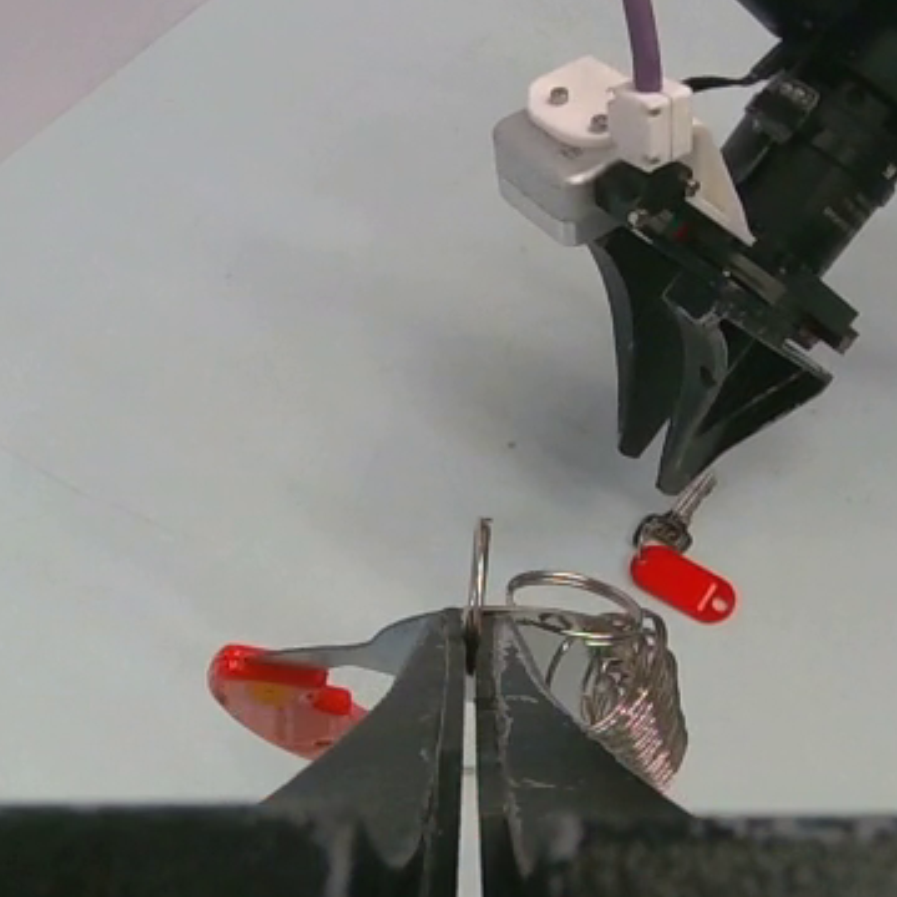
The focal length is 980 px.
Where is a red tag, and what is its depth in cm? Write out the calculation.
Position in the image: (659, 566)
Opposite edges: (636, 558), (734, 612)
Size in the image = sqrt((734 - 636)**2 + (612 - 558)**2) = 112 px
Real size ~ 4.7 cm
Depth = focal length * real size / size in the image = 980 * 4.7 / 112 = 41.1 cm
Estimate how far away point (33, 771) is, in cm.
42.2
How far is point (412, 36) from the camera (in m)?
0.66
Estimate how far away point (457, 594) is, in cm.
43.7
